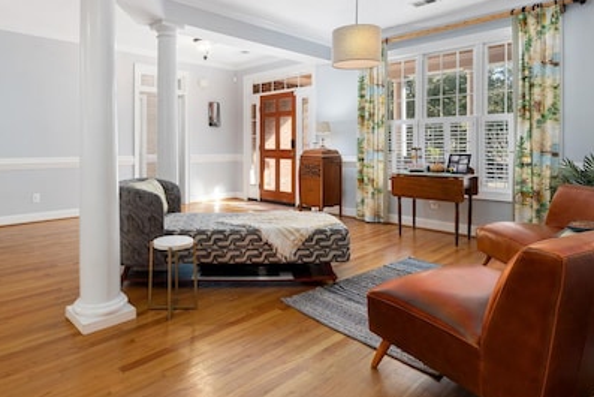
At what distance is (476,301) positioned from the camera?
1.85 metres

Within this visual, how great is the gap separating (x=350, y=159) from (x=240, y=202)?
225 centimetres

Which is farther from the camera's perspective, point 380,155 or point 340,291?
point 380,155

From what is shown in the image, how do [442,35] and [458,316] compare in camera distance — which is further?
[442,35]

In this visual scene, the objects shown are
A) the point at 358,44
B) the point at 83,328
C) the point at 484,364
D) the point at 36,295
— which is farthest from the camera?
the point at 358,44

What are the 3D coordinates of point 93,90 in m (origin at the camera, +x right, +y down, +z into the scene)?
(-1.26, -0.66, 2.13)

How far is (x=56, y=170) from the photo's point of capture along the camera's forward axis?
5.01 m

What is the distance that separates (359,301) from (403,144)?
3.03 metres

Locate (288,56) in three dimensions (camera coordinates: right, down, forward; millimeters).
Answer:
(-159, -2092, 5412)

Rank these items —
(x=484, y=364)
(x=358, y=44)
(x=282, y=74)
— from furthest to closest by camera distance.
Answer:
1. (x=282, y=74)
2. (x=358, y=44)
3. (x=484, y=364)

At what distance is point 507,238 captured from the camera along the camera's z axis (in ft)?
10.3

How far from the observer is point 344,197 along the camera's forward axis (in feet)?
19.8

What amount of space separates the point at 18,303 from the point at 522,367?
2894mm

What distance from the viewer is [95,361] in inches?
78.1

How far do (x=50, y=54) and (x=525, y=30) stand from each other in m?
5.83

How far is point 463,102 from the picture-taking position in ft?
15.9

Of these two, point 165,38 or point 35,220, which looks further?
point 35,220

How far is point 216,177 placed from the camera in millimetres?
7265

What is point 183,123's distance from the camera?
6.50 m

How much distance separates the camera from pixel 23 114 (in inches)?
180

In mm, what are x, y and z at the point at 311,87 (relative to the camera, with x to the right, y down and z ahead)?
(204, -1839, 6194)

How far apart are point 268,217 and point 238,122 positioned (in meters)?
4.47

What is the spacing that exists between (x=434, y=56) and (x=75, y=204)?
534cm
